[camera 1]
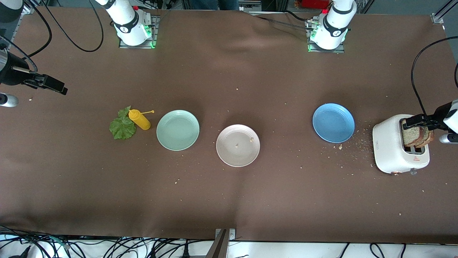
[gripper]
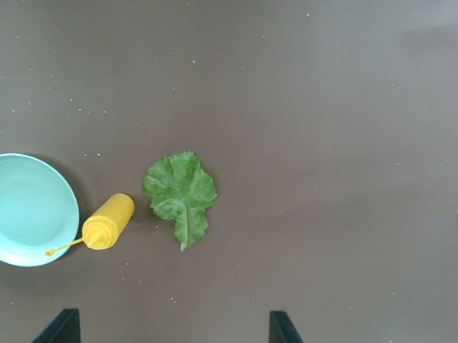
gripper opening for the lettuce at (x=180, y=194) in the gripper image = 4 in
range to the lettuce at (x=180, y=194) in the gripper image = 22 in
